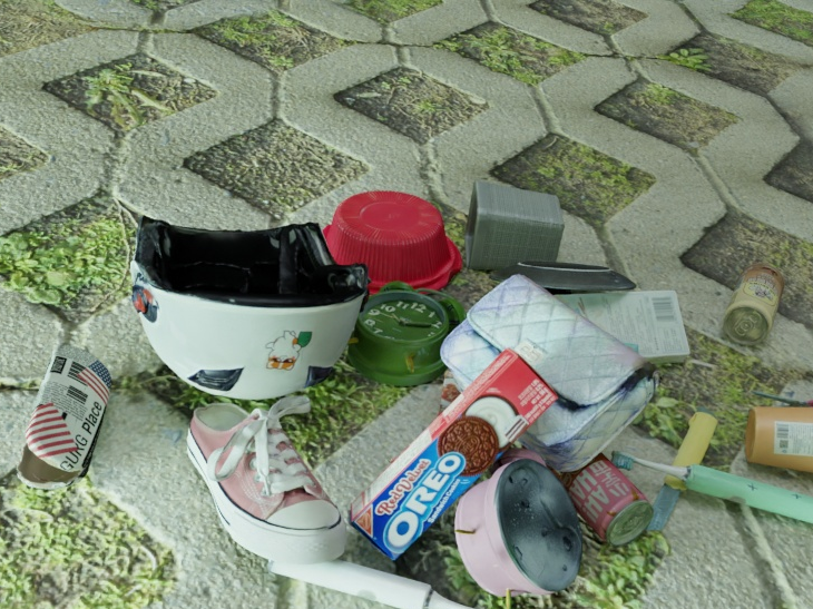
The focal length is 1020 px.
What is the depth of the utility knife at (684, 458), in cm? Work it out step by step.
Edges: (708, 412), (655, 531)
Physical size parallel to the image plane ≈ 13.3 cm
Size in pixels = sqrt((708 - 655)^2 + (531 - 412)^2) = 130 px
Distance from the camera = focal length * physical size / size in pixels = 1020 * 13.3 / 130 = 104.4 cm
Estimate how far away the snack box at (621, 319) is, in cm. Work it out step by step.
Edges: (557, 299), (675, 292)
Physical size parallel to the image plane ≈ 13.7 cm
Size in pixels = sqrt((675 - 557)^2 + (299 - 292)^2) = 118 px
Distance from the camera = focal length * physical size / size in pixels = 1020 * 13.7 / 118 = 118.4 cm
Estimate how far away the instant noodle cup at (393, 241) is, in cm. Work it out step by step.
Edges: (326, 243), (454, 243)
Physical size parallel to the image plane ≈ 16.2 cm
Size in pixels = 454 - 326 = 128 px
Distance from the camera = focal length * physical size / size in pixels = 1020 * 16.2 / 128 = 129.1 cm
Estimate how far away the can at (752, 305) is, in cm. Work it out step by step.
Edges: (771, 266), (738, 343)
Physical size parallel to the image plane ≈ 10.5 cm
Size in pixels = sqrt((771 - 738)^2 + (343 - 266)^2) = 84 px
Distance from the camera = focal length * physical size / size in pixels = 1020 * 10.5 / 84 = 127.5 cm
